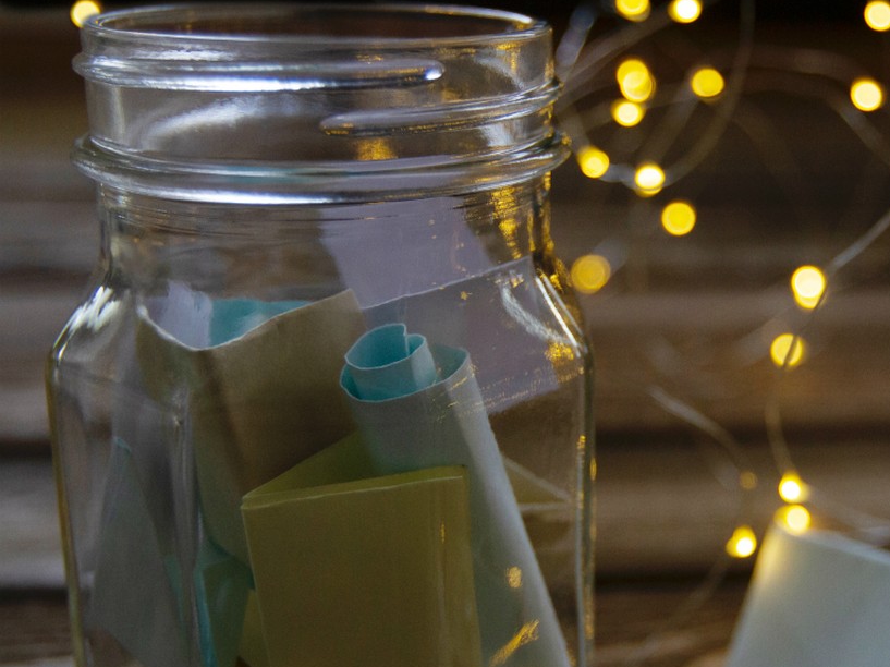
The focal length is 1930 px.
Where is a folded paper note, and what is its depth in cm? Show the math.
Location: (253, 392)
Edges: (205, 525), (294, 303)
Size in pixels = √((294 - 205)² + (525 - 303)²) = 239 px
Real size ≈ 3.4 cm
Distance from the camera = focal length · real size / size in pixels = 1930 · 3.4 / 239 = 27.5 cm
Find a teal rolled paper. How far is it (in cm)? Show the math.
Location: (388, 364)
Edges: (343, 374), (434, 358)
Size in pixels = √((434 - 343)² + (374 - 358)²) = 92 px
Real size ≈ 1.3 cm
Distance from the camera = focal length · real size / size in pixels = 1930 · 1.3 / 92 = 27.3 cm
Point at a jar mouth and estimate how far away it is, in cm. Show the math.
Location: (315, 99)
Edges: (89, 104), (553, 99)
Size in pixels = √((553 - 89)² + (104 - 99)²) = 464 px
Real size ≈ 6.5 cm
Distance from the camera = focal length · real size / size in pixels = 1930 · 6.5 / 464 = 27.0 cm
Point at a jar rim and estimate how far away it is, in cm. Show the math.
Location: (309, 24)
Edges: (84, 24), (548, 28)
Size in pixels = √((548 - 84)² + (28 - 24)²) = 464 px
Real size ≈ 7.7 cm
Distance from the camera = focal length · real size / size in pixels = 1930 · 7.7 / 464 = 32.0 cm
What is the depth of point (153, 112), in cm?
27.4
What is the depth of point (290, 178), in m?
0.27
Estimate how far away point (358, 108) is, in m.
0.27
